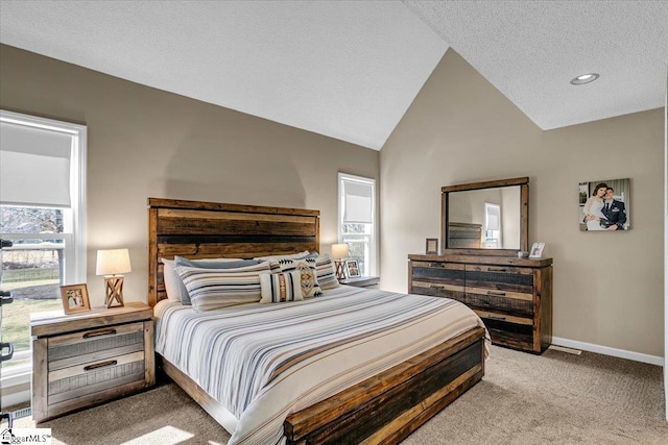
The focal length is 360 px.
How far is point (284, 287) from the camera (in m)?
3.102
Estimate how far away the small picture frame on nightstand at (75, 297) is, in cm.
273.6
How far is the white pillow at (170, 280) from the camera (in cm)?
319.3
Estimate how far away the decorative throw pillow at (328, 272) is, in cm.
379.9
